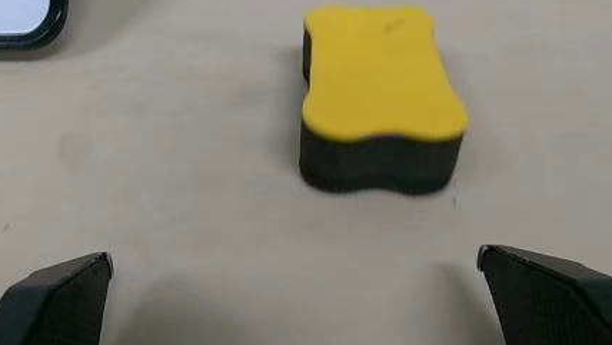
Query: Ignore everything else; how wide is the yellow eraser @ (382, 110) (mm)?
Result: 33 millimetres
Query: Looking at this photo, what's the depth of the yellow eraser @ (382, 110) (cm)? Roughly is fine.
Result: 12 centimetres
